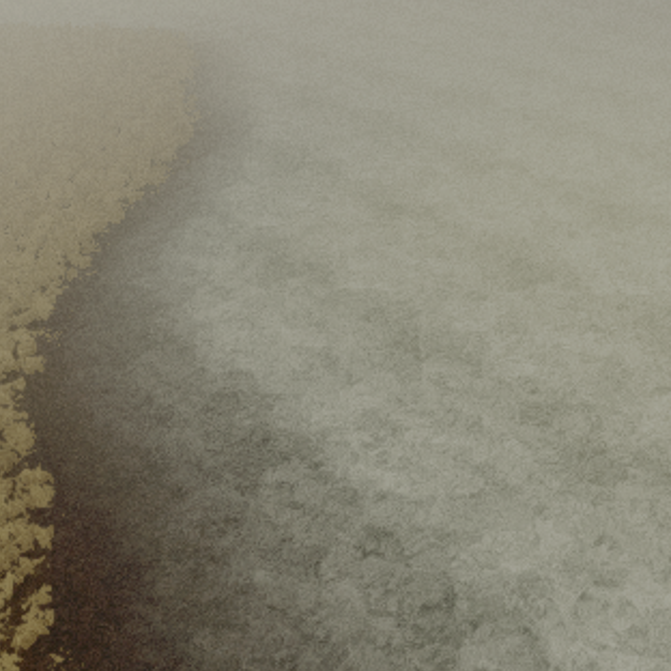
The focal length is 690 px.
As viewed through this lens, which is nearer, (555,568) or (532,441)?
(555,568)

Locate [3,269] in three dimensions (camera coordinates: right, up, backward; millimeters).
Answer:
(-9960, 1982, -19555)

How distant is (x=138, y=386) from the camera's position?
1652 cm

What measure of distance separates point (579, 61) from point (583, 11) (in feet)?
32.5

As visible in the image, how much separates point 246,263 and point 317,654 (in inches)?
479

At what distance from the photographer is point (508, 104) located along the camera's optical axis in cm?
3208

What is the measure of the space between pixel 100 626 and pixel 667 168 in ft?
83.0

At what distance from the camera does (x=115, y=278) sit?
20.0 m

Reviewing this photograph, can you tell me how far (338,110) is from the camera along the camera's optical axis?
30977 millimetres

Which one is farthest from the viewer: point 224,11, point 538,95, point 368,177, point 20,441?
point 224,11

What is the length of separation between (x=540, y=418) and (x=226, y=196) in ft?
44.3

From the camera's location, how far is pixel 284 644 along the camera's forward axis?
11875 mm

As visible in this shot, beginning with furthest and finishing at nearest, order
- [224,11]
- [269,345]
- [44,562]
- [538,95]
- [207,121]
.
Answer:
[224,11], [538,95], [207,121], [269,345], [44,562]

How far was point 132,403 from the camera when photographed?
632 inches

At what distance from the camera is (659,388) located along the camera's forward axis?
1753 centimetres

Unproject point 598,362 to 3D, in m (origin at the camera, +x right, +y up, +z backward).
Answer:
(6.52, -0.61, -18.18)

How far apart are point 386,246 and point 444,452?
8.65m

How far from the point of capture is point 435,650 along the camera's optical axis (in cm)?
1202

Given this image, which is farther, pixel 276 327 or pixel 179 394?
pixel 276 327

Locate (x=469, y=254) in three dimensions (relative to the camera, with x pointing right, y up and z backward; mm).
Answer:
(4097, 2590, -21981)

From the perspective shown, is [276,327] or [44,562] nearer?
[44,562]

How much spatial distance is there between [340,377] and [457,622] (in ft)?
21.1
